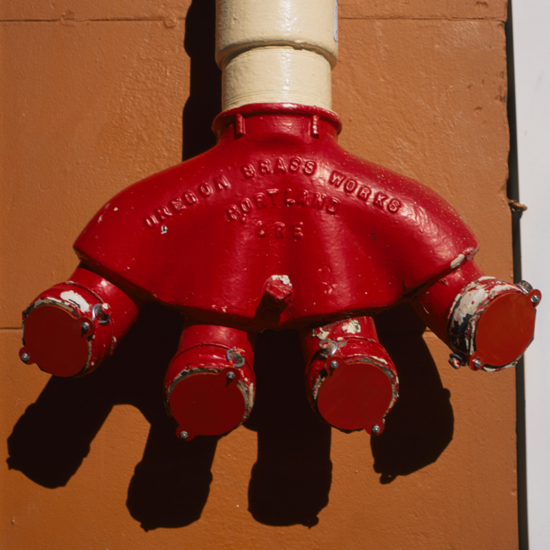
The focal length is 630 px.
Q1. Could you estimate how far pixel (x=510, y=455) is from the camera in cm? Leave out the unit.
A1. 101

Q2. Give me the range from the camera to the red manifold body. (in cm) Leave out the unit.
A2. 83

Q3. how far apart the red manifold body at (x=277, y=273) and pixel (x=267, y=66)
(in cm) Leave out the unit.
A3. 28

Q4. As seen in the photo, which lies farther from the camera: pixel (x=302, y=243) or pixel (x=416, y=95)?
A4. pixel (x=416, y=95)

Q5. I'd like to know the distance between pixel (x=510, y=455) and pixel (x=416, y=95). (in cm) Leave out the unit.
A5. 60

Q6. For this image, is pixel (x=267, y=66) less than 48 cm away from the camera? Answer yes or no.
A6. no

